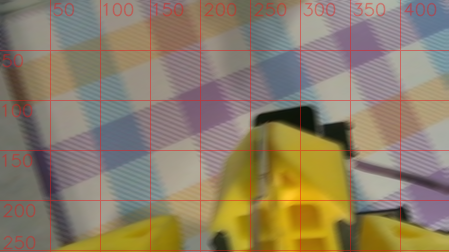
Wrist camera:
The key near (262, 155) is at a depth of 4.3 inches.
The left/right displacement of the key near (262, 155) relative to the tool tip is 0.1 inches left.
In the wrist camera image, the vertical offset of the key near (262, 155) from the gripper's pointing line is 0.4 inches up.
